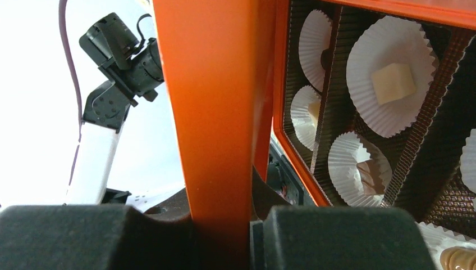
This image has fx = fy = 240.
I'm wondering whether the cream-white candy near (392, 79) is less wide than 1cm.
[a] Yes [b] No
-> b
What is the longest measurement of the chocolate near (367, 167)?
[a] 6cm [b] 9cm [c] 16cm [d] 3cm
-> d
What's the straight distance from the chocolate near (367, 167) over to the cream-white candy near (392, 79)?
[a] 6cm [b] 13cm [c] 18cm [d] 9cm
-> d
